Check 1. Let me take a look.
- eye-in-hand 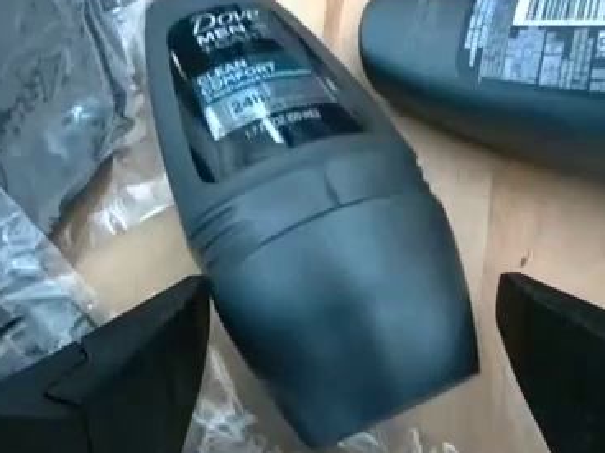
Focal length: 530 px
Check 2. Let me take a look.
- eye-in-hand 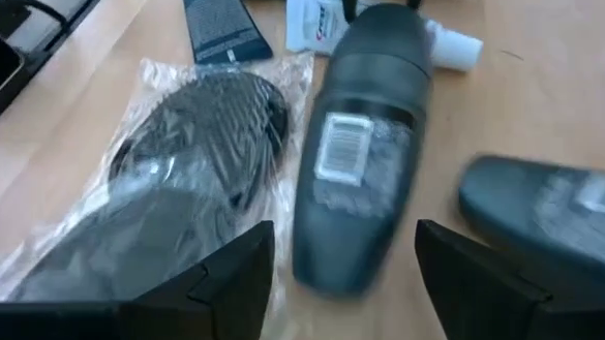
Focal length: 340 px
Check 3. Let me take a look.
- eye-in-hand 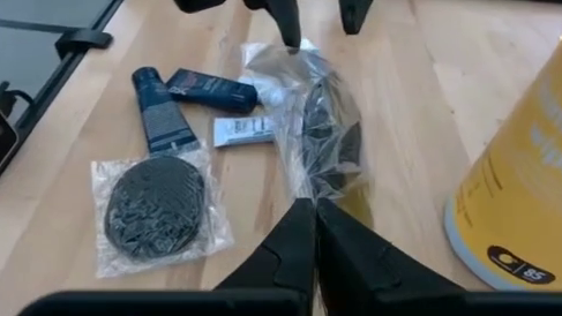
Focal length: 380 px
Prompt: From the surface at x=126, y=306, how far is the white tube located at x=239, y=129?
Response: About 32.1 centimeters

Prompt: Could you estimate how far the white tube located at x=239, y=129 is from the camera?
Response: About 35.2 centimeters

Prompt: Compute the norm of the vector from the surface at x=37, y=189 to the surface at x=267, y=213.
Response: About 19.1 centimeters

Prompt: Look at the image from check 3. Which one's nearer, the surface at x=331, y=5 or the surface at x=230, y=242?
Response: The surface at x=230, y=242

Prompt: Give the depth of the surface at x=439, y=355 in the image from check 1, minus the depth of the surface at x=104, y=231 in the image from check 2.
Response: -4.1 centimeters

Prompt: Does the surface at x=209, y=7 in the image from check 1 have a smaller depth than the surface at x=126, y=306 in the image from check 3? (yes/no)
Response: No

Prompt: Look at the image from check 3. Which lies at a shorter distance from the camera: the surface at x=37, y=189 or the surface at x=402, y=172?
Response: The surface at x=37, y=189

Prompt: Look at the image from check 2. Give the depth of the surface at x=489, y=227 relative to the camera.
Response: About 11.1 centimeters

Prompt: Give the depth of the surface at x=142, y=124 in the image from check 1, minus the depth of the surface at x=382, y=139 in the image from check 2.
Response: 2.4 centimeters

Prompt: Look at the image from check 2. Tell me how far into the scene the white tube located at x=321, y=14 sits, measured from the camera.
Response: About 18.5 centimeters

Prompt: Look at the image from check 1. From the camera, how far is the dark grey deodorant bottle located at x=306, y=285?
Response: About 8.8 centimeters

